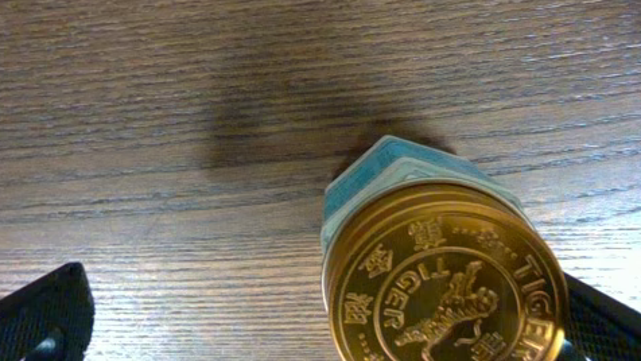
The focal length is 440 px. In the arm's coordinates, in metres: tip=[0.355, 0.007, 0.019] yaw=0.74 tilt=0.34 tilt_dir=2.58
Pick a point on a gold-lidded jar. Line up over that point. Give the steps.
Gold-lidded jar: pixel (445, 283)
Where the gripper would land: (314, 235)
Gap right in the image ≈ 0.026 m
Gap up in the image ≈ 0.010 m (measured parallel to the ground, though from here the point appears below the landing spot)
Image right, in the arm's axes = (cos(yaw), sin(yaw)) = (cos(0.74), sin(0.74)) = (0.738, 0.674)
Image up, in the arm's axes = (-sin(yaw), cos(yaw)) = (-0.674, 0.738)
Move = gap right × image right + gap up × image up = 0.026 × (0.738, 0.674) + 0.010 × (-0.674, 0.738) = (0.012, 0.025) m
New position = tip + move = (0.355, 0.007) + (0.012, 0.025) = (0.367, 0.032) m
Length of the move = √(0.012² + 0.025²) = 0.028 m
Lined up before moving (within 0.02 m)? 0.028 ≥ 0.02, so no
